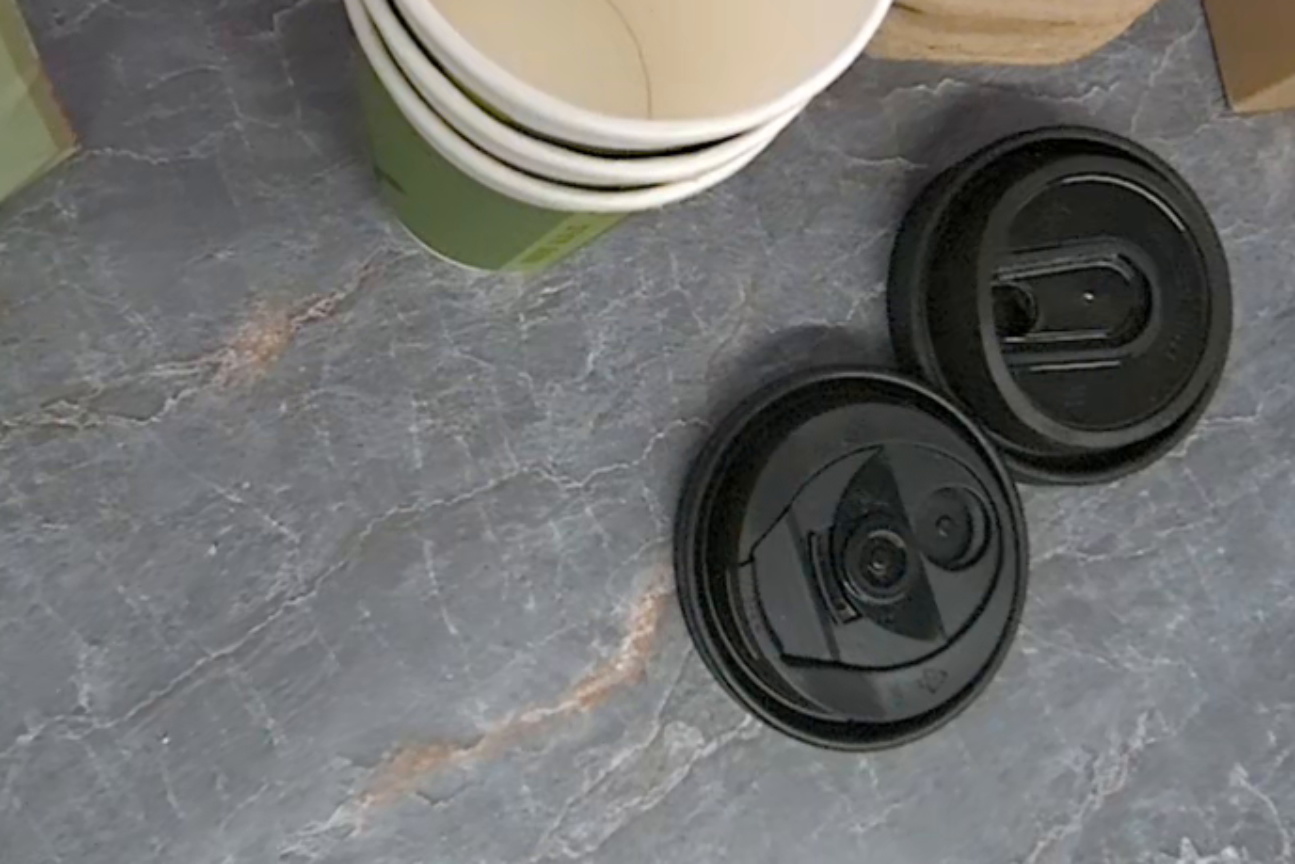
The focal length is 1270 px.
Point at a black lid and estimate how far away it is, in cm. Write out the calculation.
Position in the image: (1056, 270)
Opposite edges: (940, 175), (1197, 416)
Apparent size = √((1197 - 940)² + (416 - 175)²) = 352 px
Actual size ≈ 8.7 cm
Distance from the camera = focal length · actual size / apparent size = 1270 · 8.7 / 352 = 31.4 cm
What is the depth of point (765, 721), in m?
0.311
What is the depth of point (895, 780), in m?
0.325
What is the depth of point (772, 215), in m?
0.344
